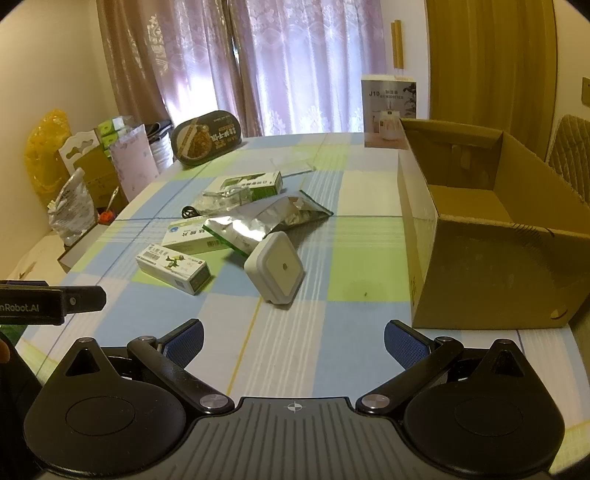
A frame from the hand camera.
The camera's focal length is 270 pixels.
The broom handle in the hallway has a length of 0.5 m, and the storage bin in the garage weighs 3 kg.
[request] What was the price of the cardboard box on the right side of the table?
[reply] The photo cannot show that.
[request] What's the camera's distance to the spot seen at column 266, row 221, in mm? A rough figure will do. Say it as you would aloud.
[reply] Three hundred forty-three millimetres.
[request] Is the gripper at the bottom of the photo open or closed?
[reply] The gripper is open.
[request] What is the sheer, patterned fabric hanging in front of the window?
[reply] It is a curtain.
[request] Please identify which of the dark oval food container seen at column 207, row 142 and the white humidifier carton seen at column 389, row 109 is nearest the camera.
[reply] The white humidifier carton.
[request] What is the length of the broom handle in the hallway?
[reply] 0.5 m
